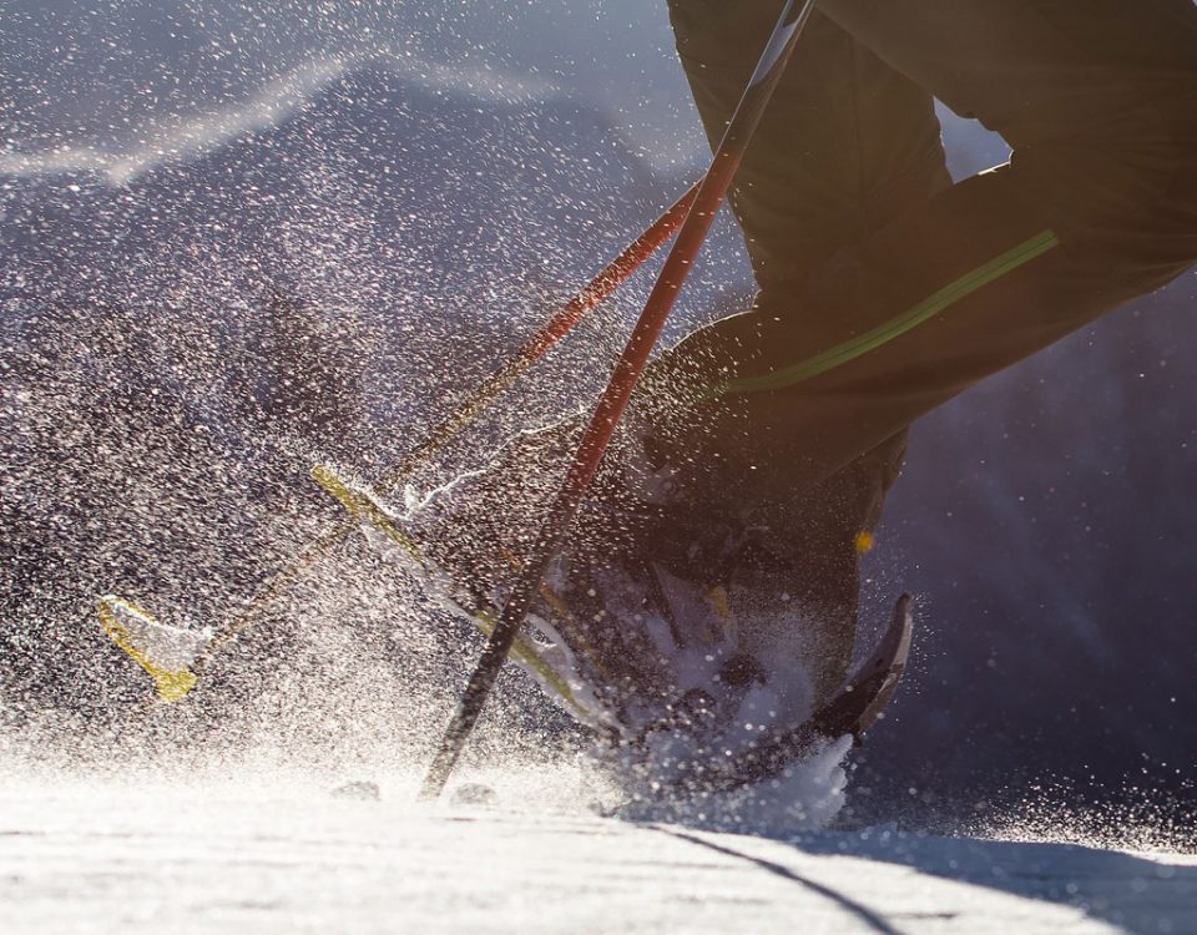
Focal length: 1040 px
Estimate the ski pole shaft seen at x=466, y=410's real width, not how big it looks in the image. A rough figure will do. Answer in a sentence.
The ski pole shaft seen at x=466, y=410 measures 18 mm across.
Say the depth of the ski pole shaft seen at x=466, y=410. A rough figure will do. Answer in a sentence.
In this image, the depth of the ski pole shaft seen at x=466, y=410 is roughly 1047 mm.
